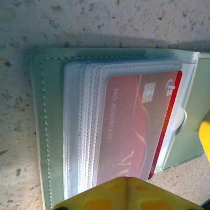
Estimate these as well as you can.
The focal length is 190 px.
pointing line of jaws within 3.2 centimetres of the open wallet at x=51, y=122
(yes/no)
No.
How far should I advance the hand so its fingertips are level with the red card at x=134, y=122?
2.7 centimetres forward.
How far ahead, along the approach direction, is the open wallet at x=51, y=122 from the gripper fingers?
0.8 centimetres forward.
